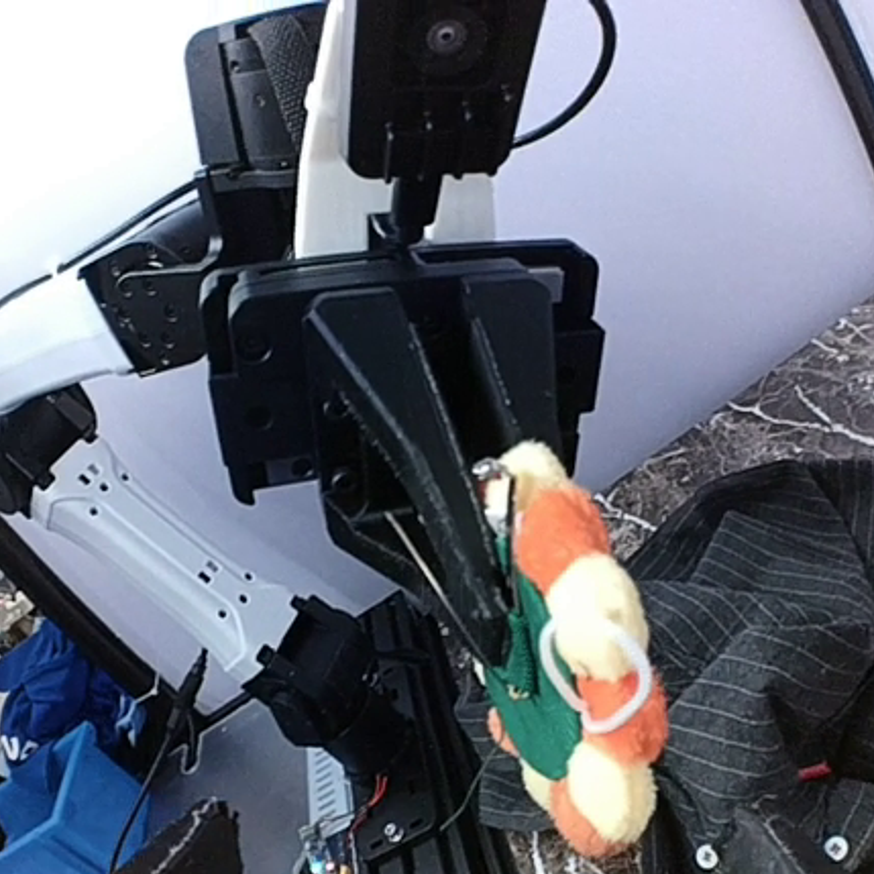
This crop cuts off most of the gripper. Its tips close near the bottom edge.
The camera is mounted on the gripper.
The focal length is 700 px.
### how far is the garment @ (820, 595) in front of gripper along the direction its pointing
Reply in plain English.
The garment @ (820, 595) is 24.7 cm ahead.

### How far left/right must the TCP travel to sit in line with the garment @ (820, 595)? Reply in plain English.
Close to 19.5 cm to the right.

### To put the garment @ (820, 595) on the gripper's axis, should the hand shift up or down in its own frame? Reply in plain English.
Shift down.

